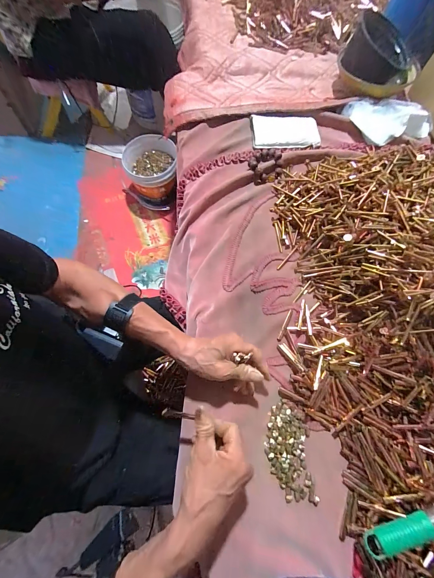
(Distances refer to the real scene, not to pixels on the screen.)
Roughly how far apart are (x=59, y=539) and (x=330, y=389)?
901mm

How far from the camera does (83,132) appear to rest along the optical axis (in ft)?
3.720

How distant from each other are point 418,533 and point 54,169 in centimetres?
147.7

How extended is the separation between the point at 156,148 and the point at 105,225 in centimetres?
36.5

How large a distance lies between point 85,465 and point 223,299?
361 mm

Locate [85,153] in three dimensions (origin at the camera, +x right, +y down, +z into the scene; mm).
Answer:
(-575, -594, 1103)

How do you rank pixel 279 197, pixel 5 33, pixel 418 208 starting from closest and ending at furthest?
1. pixel 418 208
2. pixel 279 197
3. pixel 5 33

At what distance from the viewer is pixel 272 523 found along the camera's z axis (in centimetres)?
36.4

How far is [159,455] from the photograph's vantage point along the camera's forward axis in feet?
1.507

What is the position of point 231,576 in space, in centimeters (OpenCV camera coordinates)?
(2.0, 40.1, 35.1)

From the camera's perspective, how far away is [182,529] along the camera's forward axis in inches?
10.63

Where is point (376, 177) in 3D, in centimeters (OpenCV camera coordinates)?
(30.6, -21.4, 48.3)

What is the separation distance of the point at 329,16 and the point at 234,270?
0.797 metres

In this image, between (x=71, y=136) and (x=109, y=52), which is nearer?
(x=109, y=52)

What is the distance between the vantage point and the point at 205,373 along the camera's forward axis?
0.375 metres

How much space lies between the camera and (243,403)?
0.415 metres

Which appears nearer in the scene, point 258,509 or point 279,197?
point 258,509

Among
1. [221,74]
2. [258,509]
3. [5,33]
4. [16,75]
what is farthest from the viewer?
[16,75]

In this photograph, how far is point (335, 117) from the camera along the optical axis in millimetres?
620

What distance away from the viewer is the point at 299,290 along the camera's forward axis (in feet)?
1.588

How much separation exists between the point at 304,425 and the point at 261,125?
0.635 m

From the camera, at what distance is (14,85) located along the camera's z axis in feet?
3.082

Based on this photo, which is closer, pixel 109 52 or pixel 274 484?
pixel 274 484
